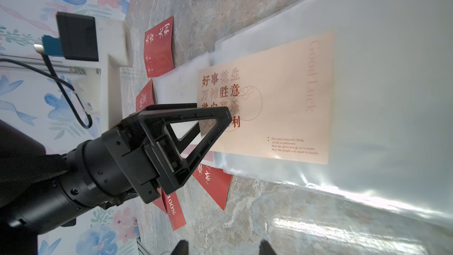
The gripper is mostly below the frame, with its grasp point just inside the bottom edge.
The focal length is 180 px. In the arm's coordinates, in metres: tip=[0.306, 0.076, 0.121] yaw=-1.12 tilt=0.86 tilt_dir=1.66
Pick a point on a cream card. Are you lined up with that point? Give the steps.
Cream card: pixel (275, 86)
Where the gripper would land if it went straight down: (314, 190)
Offset right in the picture ≈ -0.036 m
Offset up in the picture ≈ 0.091 m
Picture right, in the arm's axes = (cos(yaw), sin(yaw)) = (cos(-1.12), sin(-1.12)) = (0.436, -0.900)
Picture up, in the arm's axes = (-sin(yaw), cos(yaw)) = (0.900, 0.436)
Move = offset right * picture right + offset up * picture up = -0.036 * (0.436, -0.900) + 0.091 * (0.900, 0.436) = (0.066, 0.072) m
Target = tip + move = (0.306, 0.076) + (0.066, 0.072) = (0.372, 0.148) m
Length of the move = sqrt(0.066^2 + 0.072^2) = 0.098 m
Lined up (within 0.02 m)? 0.098 >= 0.02, so no
